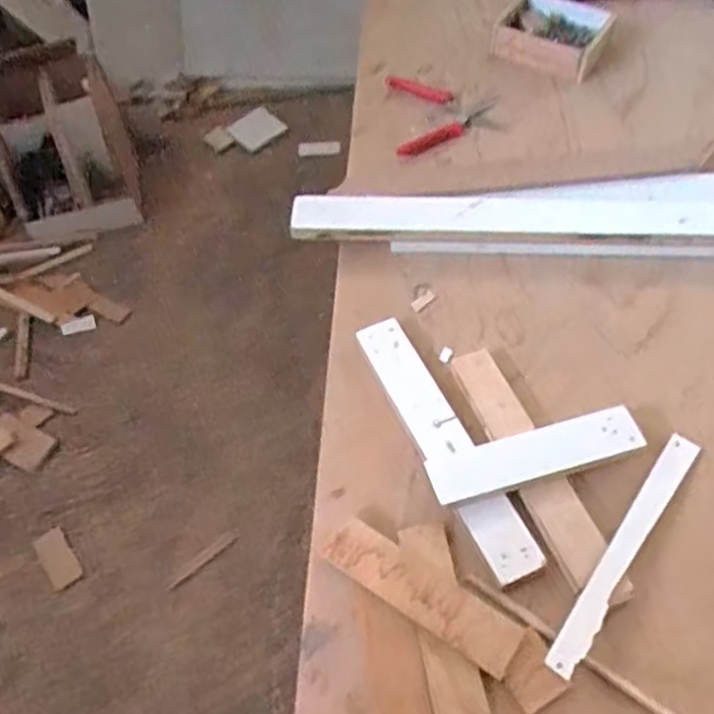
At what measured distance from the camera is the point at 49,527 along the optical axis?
1454 mm

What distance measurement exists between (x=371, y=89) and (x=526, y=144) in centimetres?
22.0

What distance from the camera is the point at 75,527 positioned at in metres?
1.459

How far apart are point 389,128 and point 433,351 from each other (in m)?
0.333

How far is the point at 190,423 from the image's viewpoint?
1568 millimetres

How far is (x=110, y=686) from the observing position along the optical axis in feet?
4.300

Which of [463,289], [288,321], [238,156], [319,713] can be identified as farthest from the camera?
[238,156]

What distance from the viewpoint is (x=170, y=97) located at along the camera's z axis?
1.963 metres

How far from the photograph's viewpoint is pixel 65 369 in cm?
168.6

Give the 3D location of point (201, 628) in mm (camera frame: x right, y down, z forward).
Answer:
(-294, 513, 1346)

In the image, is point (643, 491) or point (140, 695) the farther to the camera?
point (140, 695)

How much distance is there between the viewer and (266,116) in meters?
1.915

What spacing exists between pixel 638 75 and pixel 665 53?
54mm

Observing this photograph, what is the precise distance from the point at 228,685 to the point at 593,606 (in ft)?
3.034

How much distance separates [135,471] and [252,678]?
501 millimetres

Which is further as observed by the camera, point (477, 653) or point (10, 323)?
point (10, 323)

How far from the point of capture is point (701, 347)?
28.67 inches

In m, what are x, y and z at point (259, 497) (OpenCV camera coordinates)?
(-0.197, 0.285, 1.438)

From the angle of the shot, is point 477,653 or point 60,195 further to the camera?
point 60,195

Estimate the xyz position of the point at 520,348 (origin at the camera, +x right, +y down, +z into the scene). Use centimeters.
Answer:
(17.0, -0.8, 73.7)

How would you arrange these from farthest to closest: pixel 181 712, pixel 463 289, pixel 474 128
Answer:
pixel 181 712 > pixel 474 128 > pixel 463 289

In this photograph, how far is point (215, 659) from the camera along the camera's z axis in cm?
131.4

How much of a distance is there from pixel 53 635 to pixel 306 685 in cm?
98.1
